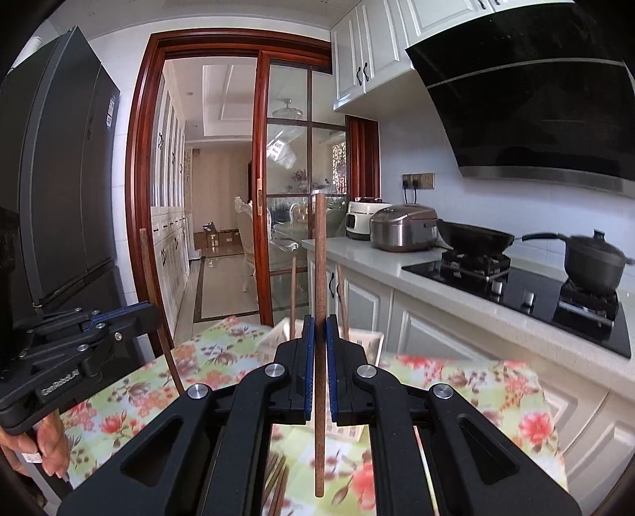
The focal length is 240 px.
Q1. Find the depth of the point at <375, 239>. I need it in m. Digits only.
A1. 1.14

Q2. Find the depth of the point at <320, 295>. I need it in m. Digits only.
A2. 0.13

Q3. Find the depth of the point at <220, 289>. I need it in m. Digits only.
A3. 2.91

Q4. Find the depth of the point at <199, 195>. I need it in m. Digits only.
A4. 5.11

